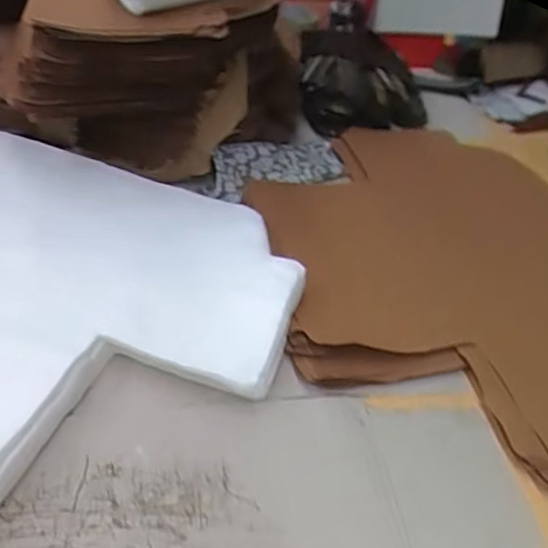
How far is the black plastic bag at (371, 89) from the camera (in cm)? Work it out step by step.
Edge pixels: (300, 90), (419, 90)
True size ≈ 14.5 cm
Size in pixels = 419 - 300 = 119 px
Focal length ≈ 560 px
Depth = focal length × true size / size in pixels = 560 × 14.5 / 119 = 68.2 cm
